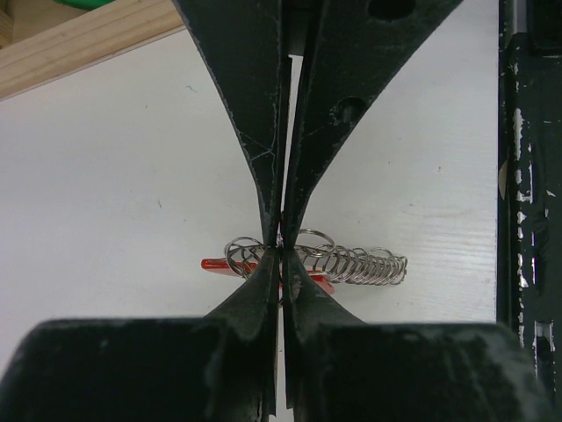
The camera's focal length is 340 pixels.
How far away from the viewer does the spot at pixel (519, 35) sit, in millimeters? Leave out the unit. 302
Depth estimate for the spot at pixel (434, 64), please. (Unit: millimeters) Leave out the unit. 317
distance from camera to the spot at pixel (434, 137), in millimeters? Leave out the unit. 296
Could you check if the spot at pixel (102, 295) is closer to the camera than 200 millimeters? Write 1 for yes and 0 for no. 0
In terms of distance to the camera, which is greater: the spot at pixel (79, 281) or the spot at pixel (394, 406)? spot at pixel (79, 281)
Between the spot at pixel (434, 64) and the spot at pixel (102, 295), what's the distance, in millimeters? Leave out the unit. 387
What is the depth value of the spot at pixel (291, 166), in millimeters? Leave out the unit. 108
